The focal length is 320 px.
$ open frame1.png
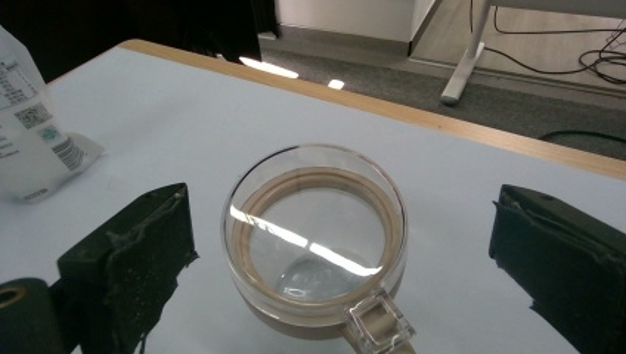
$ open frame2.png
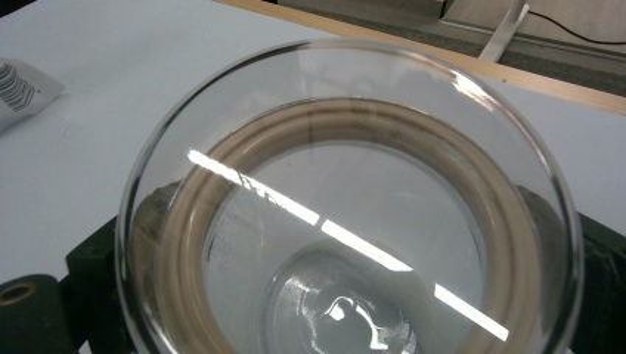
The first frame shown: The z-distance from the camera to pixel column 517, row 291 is 20.6 cm.
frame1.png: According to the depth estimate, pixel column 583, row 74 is 136.0 cm from the camera.
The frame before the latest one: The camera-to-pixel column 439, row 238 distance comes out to 23.6 cm.
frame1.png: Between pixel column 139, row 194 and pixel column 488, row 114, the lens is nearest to pixel column 139, row 194.
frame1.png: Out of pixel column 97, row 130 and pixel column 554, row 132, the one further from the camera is pixel column 554, row 132.
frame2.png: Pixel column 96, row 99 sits 25.2 cm from the camera.
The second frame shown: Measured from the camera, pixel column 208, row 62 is 26.7 cm away.
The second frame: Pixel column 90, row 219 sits 18.7 cm from the camera.
